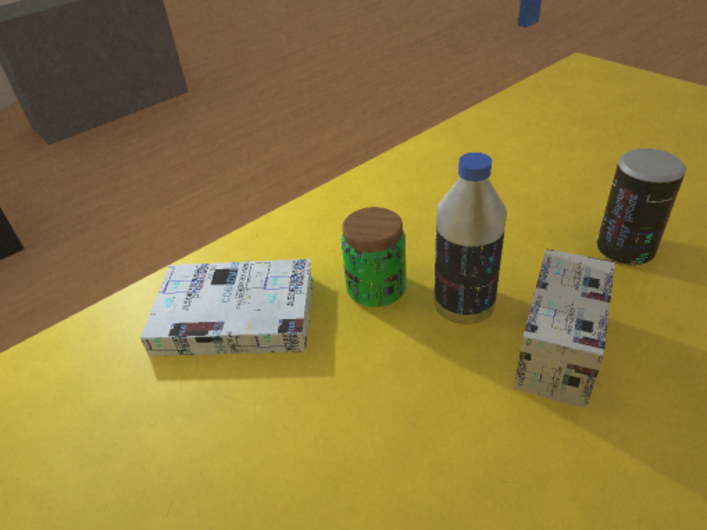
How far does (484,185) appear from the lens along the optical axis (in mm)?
532

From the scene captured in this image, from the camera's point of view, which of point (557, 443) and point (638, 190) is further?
point (638, 190)

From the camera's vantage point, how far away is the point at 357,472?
0.501m

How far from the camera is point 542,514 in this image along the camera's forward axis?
462mm

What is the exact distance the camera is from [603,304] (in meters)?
0.527

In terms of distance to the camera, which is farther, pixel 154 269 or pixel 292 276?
pixel 154 269

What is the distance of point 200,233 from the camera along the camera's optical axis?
216.6 cm

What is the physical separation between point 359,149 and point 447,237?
81.21 inches

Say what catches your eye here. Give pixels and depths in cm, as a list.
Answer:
- book [231, 308]: 62.6 cm
- jar [374, 255]: 59.8 cm
- can [639, 206]: 61.8 cm
- box [566, 328]: 50.8 cm

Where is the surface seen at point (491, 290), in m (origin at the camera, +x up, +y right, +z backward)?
(-0.027, 0.144, -0.600)

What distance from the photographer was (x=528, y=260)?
27.35 inches

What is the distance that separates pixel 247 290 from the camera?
0.646 metres

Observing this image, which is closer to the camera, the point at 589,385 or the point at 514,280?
the point at 589,385

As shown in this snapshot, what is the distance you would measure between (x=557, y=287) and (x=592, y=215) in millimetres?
250

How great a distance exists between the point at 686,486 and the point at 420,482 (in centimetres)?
21.7

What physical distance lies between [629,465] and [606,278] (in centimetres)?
17.1

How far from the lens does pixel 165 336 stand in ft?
1.973

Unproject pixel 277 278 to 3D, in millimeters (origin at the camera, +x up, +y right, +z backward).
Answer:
(-15, -89, -659)
